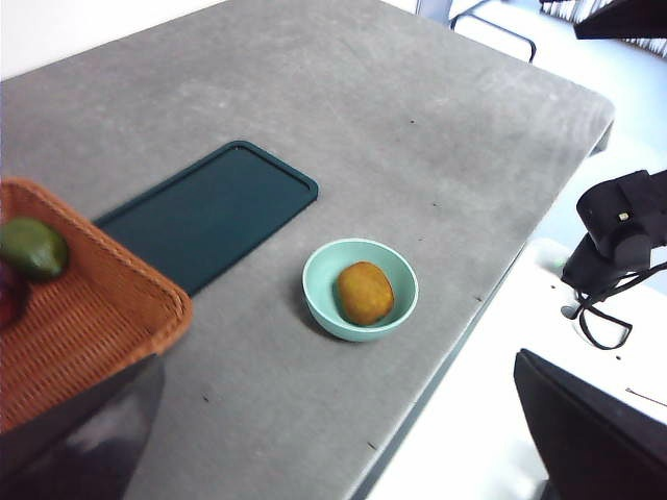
Question: If the camera were level and pointing due south, would the green fruit located at 33,249 be toward the west or east?
Answer: east

Question: Which direction of camera yaw, left or right, would take the green fruit located at 33,249 farther from the middle of the image?
Answer: right

